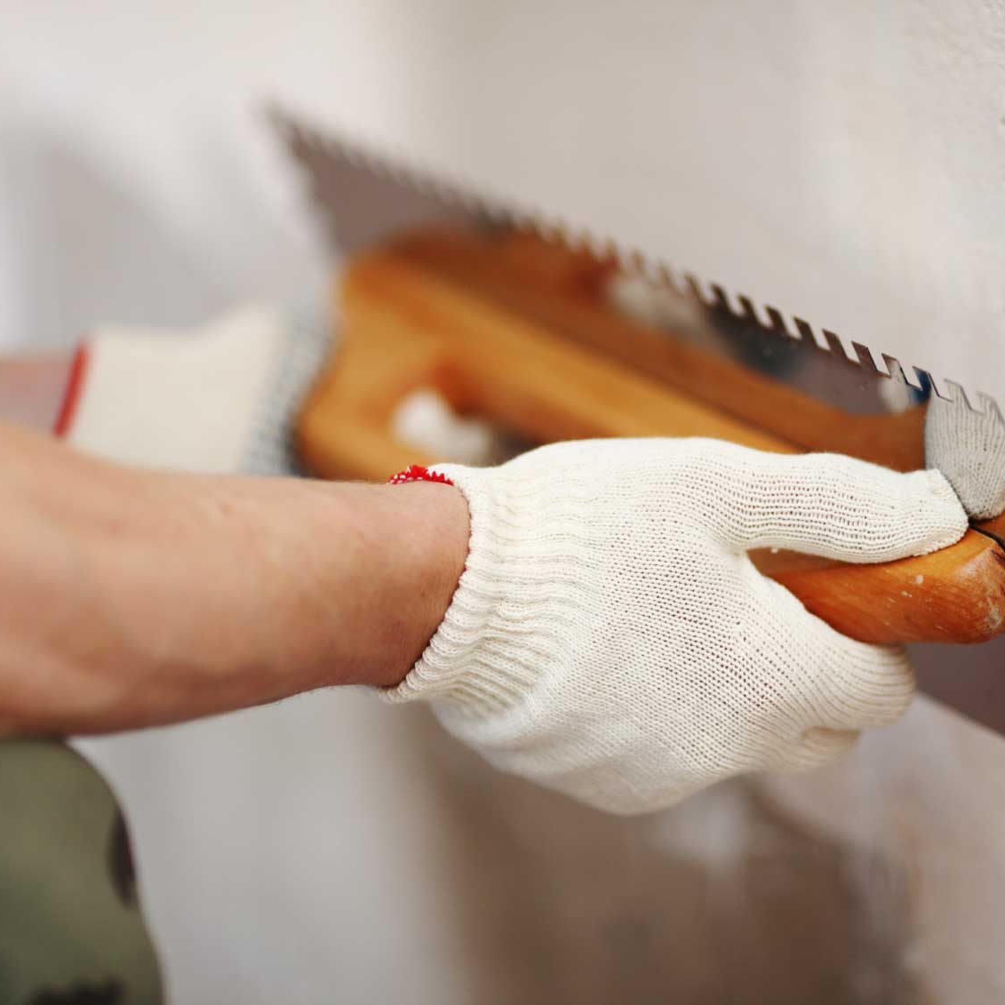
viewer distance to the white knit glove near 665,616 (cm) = 48.1
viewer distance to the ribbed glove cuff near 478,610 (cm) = 46.1
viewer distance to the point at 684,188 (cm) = 69.3
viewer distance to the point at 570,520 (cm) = 47.3
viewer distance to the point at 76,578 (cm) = 40.6
